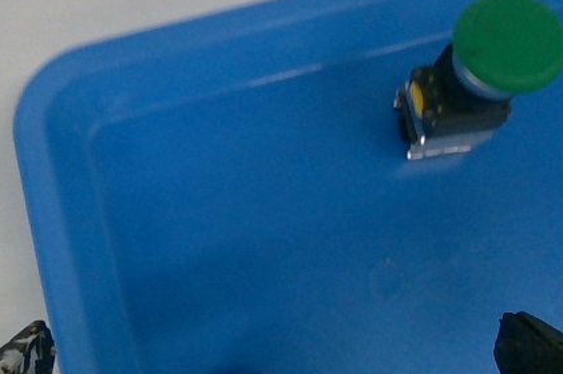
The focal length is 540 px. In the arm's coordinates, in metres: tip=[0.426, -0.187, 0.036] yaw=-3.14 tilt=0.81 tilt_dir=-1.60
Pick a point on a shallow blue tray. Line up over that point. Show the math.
Shallow blue tray: pixel (62, 270)
Going straight down, the gripper lands at: (252, 357)
Offset right in the picture ≈ -0.074 m
Offset up in the picture ≈ 0.034 m
Picture right, in the arm's axes = (cos(yaw), sin(yaw)) = (cos(-3.14), sin(-3.14)) = (-1.000, -0.002)
Picture up, in the arm's axes = (-sin(yaw), cos(yaw)) = (0.002, -1.000)
Move = offset right · picture right + offset up · picture up = -0.074 · (-1.000, -0.002) + 0.034 · (0.002, -1.000) = (0.074, -0.034) m
Goal = tip + move = (0.426, -0.187) + (0.074, -0.034) = (0.500, -0.221) m
Length of the move = √(0.074² + (-0.034)²) = 0.081 m
Lined up before moving (within 0.02 m)? 0.081 ≥ 0.02, so no
